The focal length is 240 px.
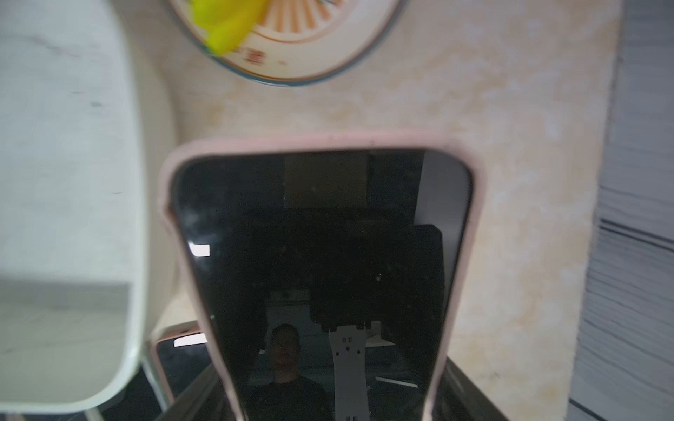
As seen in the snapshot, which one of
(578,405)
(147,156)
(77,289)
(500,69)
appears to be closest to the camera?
(147,156)

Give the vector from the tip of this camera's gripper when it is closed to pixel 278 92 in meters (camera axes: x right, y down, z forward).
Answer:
(-0.047, -0.154, 0.108)

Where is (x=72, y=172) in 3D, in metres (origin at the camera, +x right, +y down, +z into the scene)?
(-0.234, -0.041, 0.212)

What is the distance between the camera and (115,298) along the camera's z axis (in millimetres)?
236

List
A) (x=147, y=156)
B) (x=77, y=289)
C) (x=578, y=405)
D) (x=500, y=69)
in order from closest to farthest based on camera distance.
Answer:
(x=147, y=156), (x=500, y=69), (x=77, y=289), (x=578, y=405)

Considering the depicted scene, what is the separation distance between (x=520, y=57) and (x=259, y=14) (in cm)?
21.8

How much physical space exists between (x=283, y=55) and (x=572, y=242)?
0.32 metres

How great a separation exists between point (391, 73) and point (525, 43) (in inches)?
4.50

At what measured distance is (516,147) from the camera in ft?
0.71

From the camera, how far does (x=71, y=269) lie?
0.757 feet

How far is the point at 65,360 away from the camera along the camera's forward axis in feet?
0.65

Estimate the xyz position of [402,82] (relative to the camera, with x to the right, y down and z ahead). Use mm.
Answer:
(61, -111, 205)

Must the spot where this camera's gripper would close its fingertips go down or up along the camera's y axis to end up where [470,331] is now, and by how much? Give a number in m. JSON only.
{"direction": "down", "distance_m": 0.061}

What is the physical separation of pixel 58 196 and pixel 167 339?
6.34 inches

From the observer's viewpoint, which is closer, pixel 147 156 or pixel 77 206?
pixel 147 156

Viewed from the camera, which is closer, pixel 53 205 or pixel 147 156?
pixel 147 156

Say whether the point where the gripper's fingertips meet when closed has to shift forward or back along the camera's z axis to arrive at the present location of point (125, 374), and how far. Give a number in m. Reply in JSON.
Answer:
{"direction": "forward", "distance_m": 0.072}

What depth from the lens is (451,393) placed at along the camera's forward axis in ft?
0.24

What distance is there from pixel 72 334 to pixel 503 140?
0.44m

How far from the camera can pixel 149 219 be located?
149 millimetres

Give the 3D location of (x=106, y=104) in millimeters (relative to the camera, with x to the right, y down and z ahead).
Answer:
(-192, -93, 201)

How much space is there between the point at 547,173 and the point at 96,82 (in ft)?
1.33

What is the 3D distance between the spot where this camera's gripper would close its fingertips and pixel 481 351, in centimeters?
24.7

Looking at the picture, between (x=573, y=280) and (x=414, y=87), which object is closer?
(x=414, y=87)

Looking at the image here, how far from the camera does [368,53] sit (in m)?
0.19

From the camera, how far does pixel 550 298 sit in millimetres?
248

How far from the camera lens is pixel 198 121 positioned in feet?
0.67
